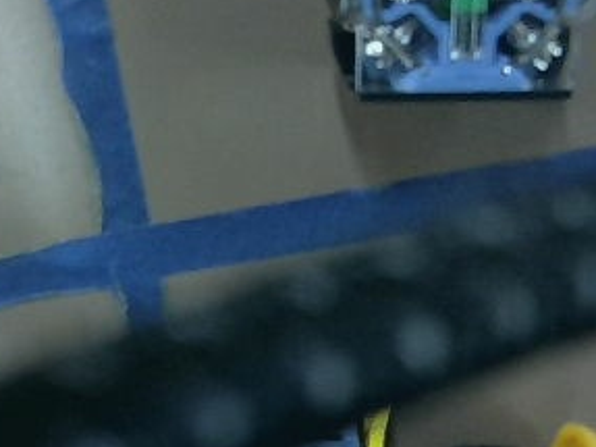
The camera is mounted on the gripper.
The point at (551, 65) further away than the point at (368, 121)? No.
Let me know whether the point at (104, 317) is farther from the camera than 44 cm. No.
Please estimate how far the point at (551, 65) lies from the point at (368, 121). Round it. I get 4 cm.
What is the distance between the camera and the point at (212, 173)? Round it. 17 cm, roughly.
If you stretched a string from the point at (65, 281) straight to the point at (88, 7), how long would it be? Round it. About 5 cm.
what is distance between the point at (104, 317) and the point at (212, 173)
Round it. Best guess: 3 cm.
